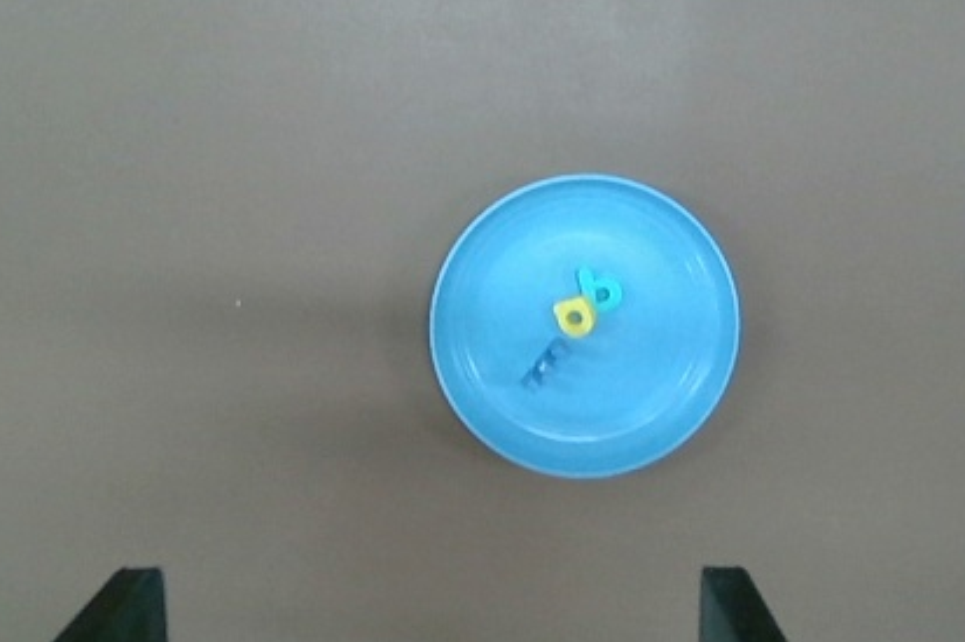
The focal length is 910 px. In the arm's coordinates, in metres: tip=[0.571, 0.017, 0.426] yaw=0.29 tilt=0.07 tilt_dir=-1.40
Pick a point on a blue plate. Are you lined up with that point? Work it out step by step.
Blue plate: pixel (566, 400)
Where the gripper would land: (483, 240)
Offset right in the image ≈ 0.053 m
Offset up in the image ≈ -0.109 m
Image right, in the arm's axes = (cos(yaw), sin(yaw)) = (cos(0.29), sin(0.29)) = (0.958, 0.286)
Image up, in the arm's axes = (-sin(yaw), cos(yaw)) = (-0.286, 0.958)
Move = offset right * image right + offset up * image up = 0.053 * (0.958, 0.286) + (-0.109) * (-0.286, 0.958) = (0.082, -0.089) m
New position = tip + move = (0.571, 0.017) + (0.082, -0.089) = (0.653, -0.072) m
Distance to move = sqrt(0.082^2 + (-0.089)^2) = 0.121 m
Lined up (within 0.02 m)? 0.121 >= 0.02, so no
